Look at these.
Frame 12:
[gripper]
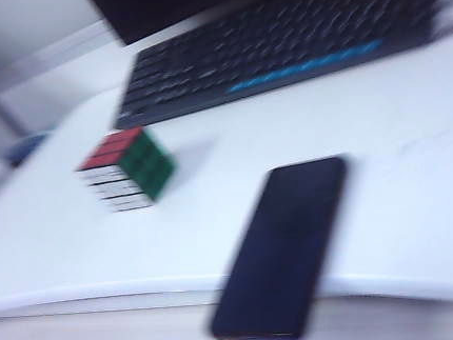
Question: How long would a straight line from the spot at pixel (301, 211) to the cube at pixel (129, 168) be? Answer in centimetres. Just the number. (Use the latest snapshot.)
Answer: 19.2

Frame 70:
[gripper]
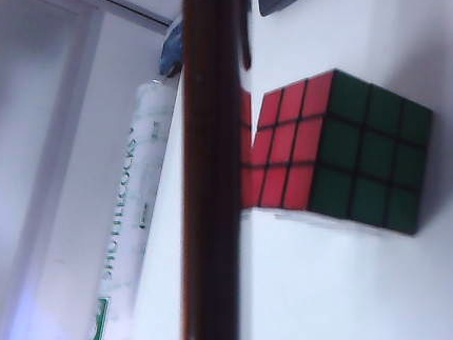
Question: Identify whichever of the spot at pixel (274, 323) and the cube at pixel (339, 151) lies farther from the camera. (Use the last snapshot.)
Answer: spot at pixel (274, 323)

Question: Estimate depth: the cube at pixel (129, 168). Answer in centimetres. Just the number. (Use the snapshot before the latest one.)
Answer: 45.9

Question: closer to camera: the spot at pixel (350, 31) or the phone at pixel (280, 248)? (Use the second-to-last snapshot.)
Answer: phone at pixel (280, 248)

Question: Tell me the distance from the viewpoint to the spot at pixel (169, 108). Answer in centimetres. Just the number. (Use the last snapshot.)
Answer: 67.9

